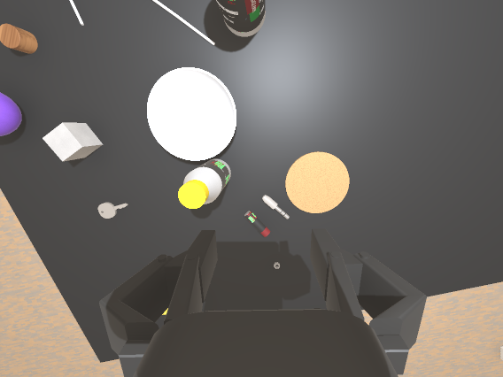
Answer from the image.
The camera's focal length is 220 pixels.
From the lens, the plug at x=274, y=205 is about 34.8 cm away.
The horizontal offset in the image from the tool tip to the cube at x=73, y=141 is 26.3 cm to the left.
Taken left-right from the claw, the coaster at x=317, y=182 is located 8.7 cm to the right.
Moving straight along its axis, the tool tip reaches the level of pixel x=54, y=163 after 21.6 cm.
